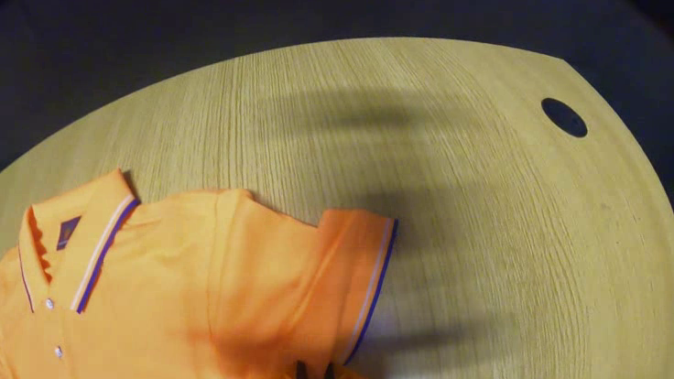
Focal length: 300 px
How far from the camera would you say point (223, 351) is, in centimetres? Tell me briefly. The camera is separated from point (223, 351) by 12 cm.
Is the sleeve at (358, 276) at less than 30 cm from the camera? yes
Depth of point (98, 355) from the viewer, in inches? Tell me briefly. From where the picture was taken, point (98, 355) is about 5 in away.
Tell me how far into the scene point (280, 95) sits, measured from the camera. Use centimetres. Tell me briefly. Point (280, 95) has a depth from the camera of 23 cm.
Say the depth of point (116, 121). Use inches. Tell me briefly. The range from the camera to point (116, 121) is 10 in.
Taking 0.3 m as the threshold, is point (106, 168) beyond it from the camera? no
